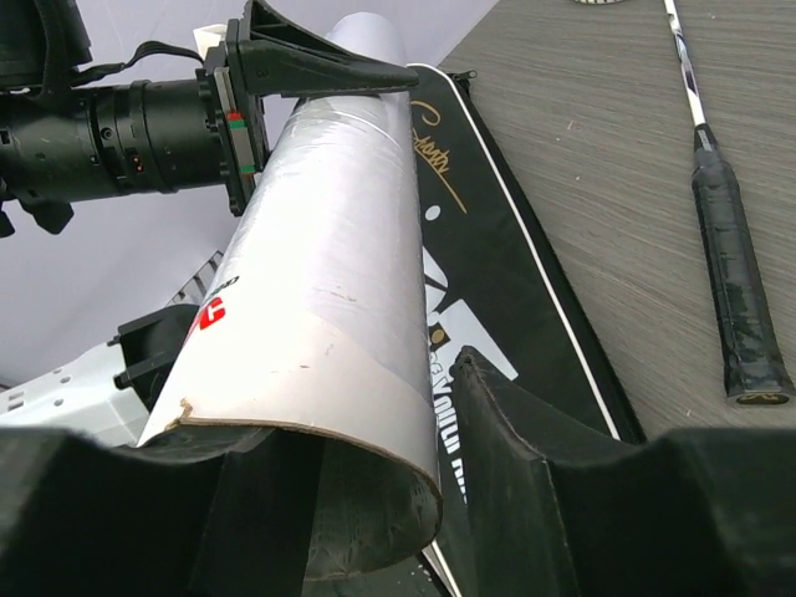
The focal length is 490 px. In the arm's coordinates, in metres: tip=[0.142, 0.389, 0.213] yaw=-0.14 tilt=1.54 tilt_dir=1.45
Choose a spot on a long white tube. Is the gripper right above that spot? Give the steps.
Long white tube: at (307, 341)
Going straight down, the gripper lands at: (390, 356)
Offset right in the picture ≈ 0.009 m, after correcting for the viewing angle (in raw pixels, the point is left of the landing spot)
Offset up in the picture ≈ -0.022 m, after correcting for the viewing angle (in raw pixels, the point is above the landing spot)
Picture right, in the arm's axes = (cos(yaw), sin(yaw)) = (cos(-0.14), sin(-0.14)) = (0.990, -0.140)
Picture up, in the arm's axes = (-sin(yaw), cos(yaw)) = (0.140, 0.990)
Move = offset right × picture right + offset up × picture up = 0.009 × (0.990, -0.140) + (-0.022) × (0.140, 0.990) = (0.006, -0.023) m
New position = tip + move = (0.142, 0.389) + (0.006, -0.023) = (0.148, 0.366) m
Length of the move = √(0.006² + (-0.023)²) = 0.024 m
Lined up (within 0.02 m)? 0.024 ≥ 0.02, so no
